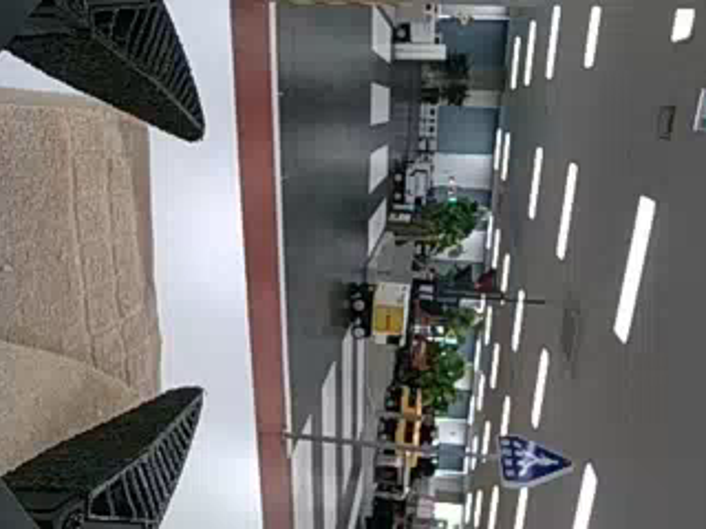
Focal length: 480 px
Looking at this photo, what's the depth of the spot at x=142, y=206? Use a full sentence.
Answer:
The spot at x=142, y=206 is at a depth of 0.359 m.
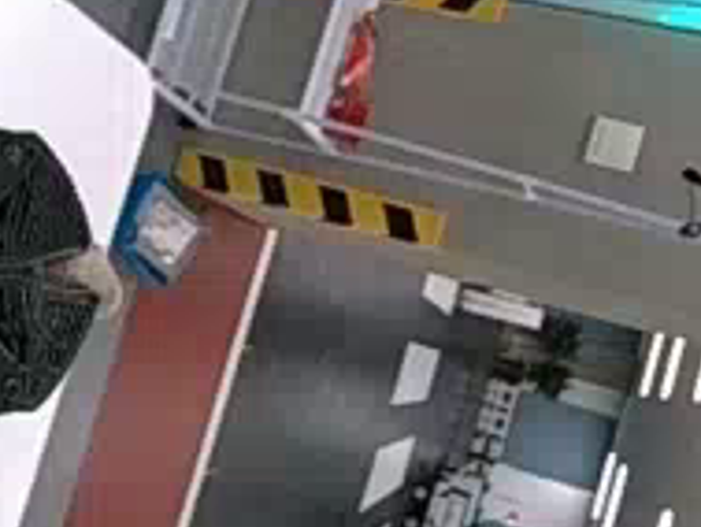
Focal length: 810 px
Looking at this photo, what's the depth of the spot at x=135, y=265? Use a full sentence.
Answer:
The spot at x=135, y=265 is at a depth of 2.178 m.
